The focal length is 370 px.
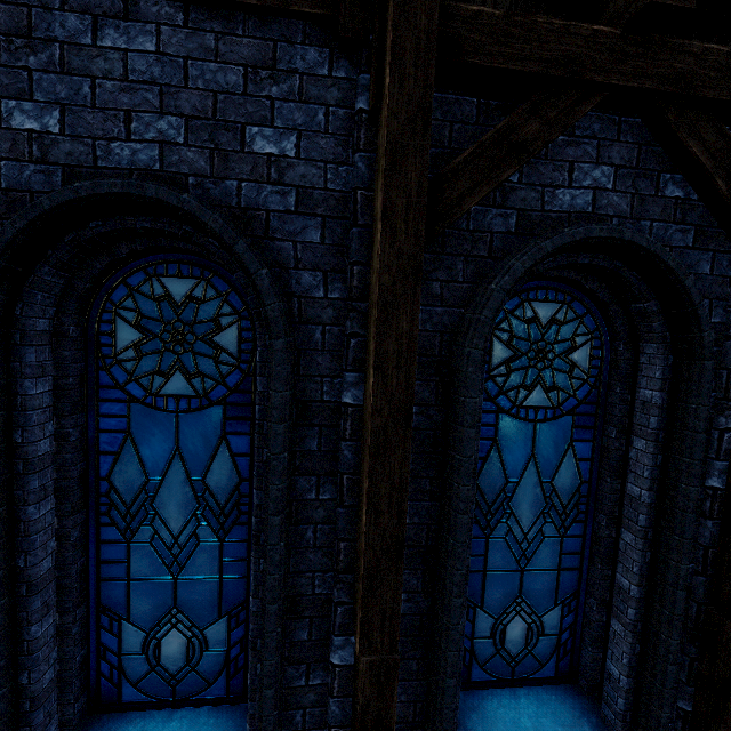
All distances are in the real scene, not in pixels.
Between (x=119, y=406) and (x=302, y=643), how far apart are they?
2262 millimetres

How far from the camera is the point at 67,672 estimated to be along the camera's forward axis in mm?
2830

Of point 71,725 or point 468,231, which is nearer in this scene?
point 468,231

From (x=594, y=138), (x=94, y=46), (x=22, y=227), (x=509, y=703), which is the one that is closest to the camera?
(x=22, y=227)

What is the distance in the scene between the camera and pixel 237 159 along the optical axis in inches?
94.0

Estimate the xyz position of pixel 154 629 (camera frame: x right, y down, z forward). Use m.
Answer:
(-1.72, 2.16, 2.99)

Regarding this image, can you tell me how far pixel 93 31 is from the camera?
2234mm

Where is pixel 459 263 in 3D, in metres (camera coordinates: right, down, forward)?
(0.67, -0.73, 2.61)

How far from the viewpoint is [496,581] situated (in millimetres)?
3299

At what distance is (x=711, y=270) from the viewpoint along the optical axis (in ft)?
9.31

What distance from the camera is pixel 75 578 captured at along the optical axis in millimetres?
2799

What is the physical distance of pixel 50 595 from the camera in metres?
2.56

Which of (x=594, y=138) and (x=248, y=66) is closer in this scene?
(x=248, y=66)

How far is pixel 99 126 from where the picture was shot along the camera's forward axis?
2283 millimetres

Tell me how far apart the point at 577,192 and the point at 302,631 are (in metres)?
3.81

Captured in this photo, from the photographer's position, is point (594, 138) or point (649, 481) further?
point (649, 481)

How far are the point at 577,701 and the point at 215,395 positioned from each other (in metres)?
4.23

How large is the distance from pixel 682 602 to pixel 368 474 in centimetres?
265

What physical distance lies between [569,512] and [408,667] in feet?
6.20

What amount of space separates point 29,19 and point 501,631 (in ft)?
18.7

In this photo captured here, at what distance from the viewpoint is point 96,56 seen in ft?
7.38

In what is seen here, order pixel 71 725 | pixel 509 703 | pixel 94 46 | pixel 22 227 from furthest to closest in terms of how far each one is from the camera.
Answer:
pixel 509 703 → pixel 71 725 → pixel 94 46 → pixel 22 227

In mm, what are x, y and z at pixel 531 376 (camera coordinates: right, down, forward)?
(1442, 94, 3172)
